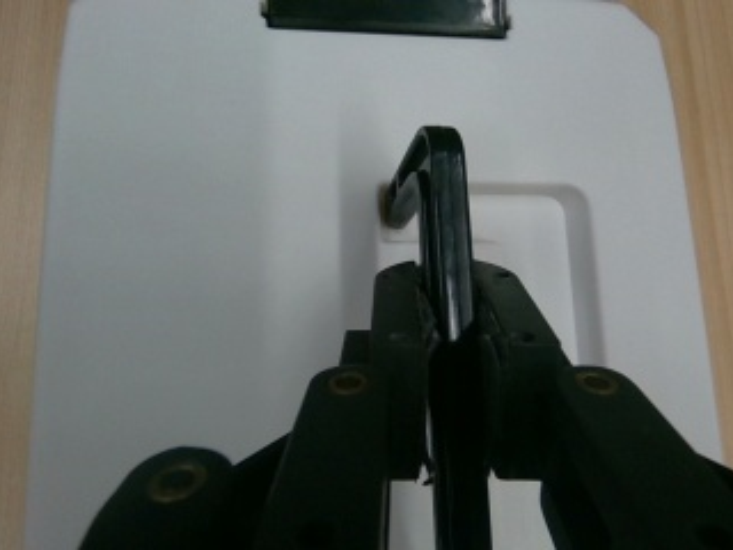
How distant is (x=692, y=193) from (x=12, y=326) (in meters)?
0.396

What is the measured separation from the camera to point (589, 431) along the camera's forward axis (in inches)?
2.40

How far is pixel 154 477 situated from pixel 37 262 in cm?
25.3

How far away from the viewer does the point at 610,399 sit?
6.7 cm

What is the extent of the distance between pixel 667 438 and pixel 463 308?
1.55 inches

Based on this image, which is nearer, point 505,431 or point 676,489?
point 676,489

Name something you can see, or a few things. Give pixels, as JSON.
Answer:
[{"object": "raised black handle", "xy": [436, 189]}]

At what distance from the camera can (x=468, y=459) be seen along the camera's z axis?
85mm

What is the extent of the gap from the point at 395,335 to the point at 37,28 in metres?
0.310

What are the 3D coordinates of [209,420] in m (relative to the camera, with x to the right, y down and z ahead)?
(-0.044, 0.041, 0.142)

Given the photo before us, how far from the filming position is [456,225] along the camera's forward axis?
0.307 feet

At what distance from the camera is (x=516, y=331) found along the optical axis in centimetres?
8.1

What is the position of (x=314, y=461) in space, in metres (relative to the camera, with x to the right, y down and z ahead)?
(-0.006, 0.022, 0.059)

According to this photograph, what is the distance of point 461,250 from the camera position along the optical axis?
0.304ft

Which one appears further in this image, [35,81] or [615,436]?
[35,81]

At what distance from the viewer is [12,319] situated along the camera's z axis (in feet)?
0.853

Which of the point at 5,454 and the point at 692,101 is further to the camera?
the point at 692,101

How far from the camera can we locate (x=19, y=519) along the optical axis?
0.246 metres
